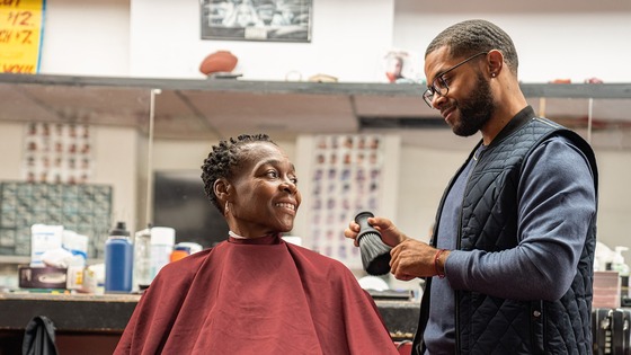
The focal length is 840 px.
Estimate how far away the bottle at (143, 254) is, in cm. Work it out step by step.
Endpoints: (142, 229), (142, 289)
Actual size ≈ 27.3 cm
Apparent size = 289 - 229 = 60 px
Depth = focal length * actual size / apparent size = 840 * 27.3 / 60 = 382.2 cm
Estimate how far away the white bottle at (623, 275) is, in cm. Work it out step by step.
Endpoints: (616, 246), (622, 301)
Actual size ≈ 23.6 cm
Apparent size = sqrt((622 - 616)^2 + (301 - 246)^2) = 55 px
Depth = focal length * actual size / apparent size = 840 * 23.6 / 55 = 360.4 cm
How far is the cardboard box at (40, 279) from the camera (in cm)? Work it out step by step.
Endpoints: (18, 277), (67, 278)
Actual size ≈ 19.9 cm
Apparent size = sqrt((67 - 18)^2 + (278 - 277)^2) = 49 px
Depth = focal length * actual size / apparent size = 840 * 19.9 / 49 = 341.1 cm
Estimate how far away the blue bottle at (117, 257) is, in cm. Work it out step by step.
Endpoints: (119, 221), (119, 292)
Actual size ≈ 29.6 cm
Apparent size = 292 - 221 = 71 px
Depth = focal length * actual size / apparent size = 840 * 29.6 / 71 = 350.2 cm
